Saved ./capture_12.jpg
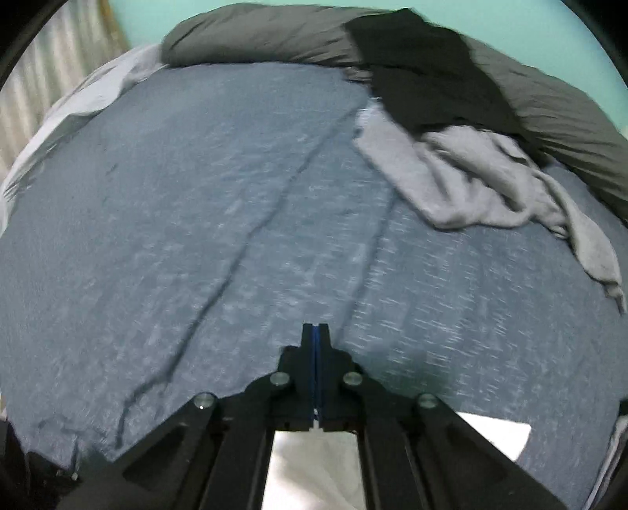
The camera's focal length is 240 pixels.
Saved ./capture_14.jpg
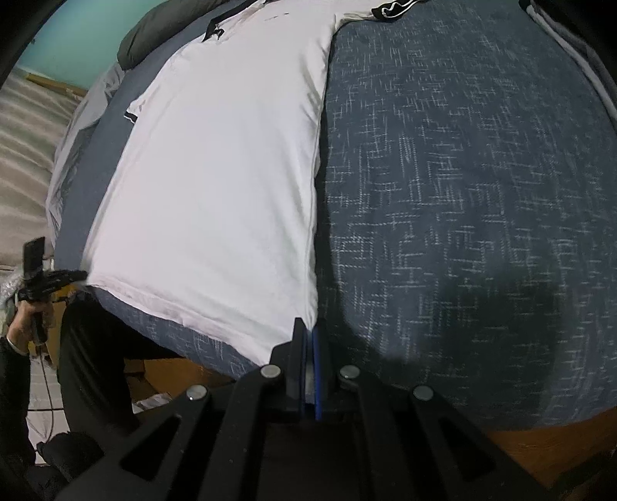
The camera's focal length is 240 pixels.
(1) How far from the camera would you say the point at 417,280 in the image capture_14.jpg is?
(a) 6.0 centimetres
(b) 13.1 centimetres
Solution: b
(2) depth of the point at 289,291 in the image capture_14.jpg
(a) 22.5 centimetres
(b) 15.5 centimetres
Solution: b
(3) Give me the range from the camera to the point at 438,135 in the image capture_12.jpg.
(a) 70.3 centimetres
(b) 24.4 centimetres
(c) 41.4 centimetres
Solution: b
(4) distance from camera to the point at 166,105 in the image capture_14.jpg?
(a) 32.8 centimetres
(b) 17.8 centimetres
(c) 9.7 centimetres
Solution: a
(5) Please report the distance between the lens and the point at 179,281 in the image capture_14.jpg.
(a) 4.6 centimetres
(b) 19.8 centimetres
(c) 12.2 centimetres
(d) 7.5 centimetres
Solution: b
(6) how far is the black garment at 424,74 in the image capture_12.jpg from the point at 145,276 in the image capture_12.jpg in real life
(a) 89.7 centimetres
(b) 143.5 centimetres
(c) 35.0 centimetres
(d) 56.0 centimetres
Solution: d
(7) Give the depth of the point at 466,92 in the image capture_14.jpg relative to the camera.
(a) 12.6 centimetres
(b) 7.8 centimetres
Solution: a
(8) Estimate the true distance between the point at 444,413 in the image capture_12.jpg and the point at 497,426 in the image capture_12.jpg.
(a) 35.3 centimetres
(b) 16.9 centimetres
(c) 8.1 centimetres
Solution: b
